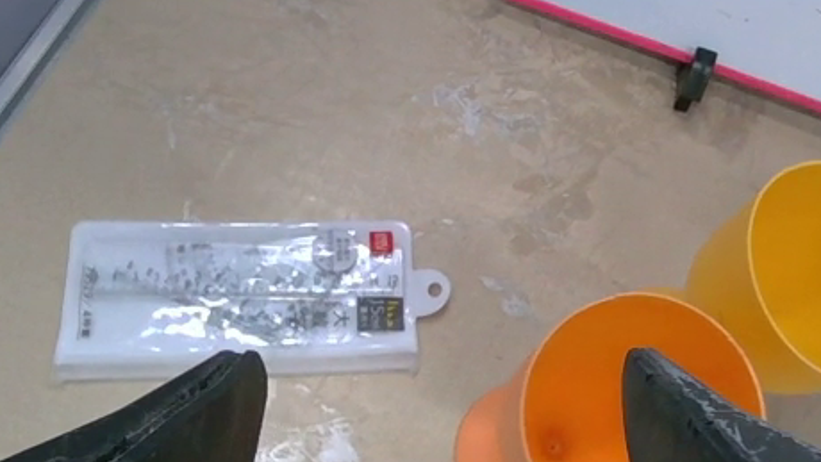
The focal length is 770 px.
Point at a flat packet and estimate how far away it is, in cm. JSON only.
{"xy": [238, 297], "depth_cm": 39.4}
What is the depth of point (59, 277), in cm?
38.4
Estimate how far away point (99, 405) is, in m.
0.368
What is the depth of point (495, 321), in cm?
41.9
